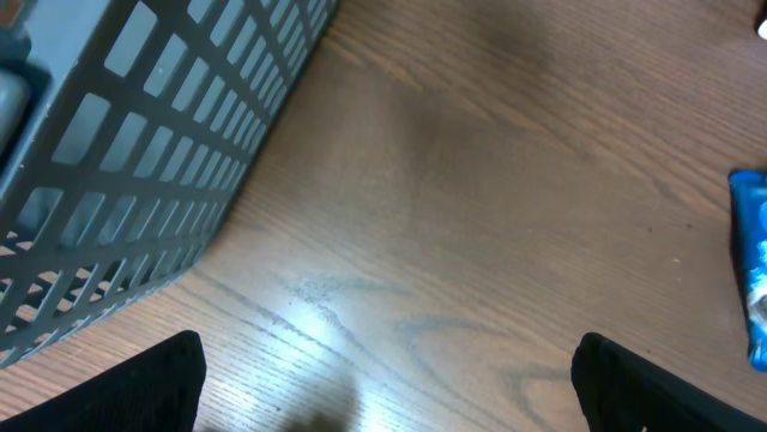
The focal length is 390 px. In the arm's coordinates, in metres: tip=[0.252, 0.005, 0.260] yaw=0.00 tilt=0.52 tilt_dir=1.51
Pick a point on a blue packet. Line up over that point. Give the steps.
Blue packet: at (747, 180)
Spot straight below the gripper: (375, 270)
Offset right in the image ≈ 0.357 m
Offset up in the image ≈ 0.087 m
Image right, in the arm's axes = (cos(yaw), sin(yaw)) = (cos(0.00), sin(0.00)) = (1.000, 0.000)
Image up, in the arm's axes = (-sin(yaw), cos(yaw)) = (0.000, 1.000)
Move = offset right × image right + offset up × image up = 0.357 × (1.000, 0.000) + 0.087 × (0.000, 1.000) = (0.357, 0.087) m
Goal = tip + move = (0.252, 0.005) + (0.357, 0.087) = (0.609, 0.092) m
Distance to move = √(0.357² + 0.087²) = 0.367 m
Lined up already (within 0.02 m)? 0.367 ≥ 0.02, so no
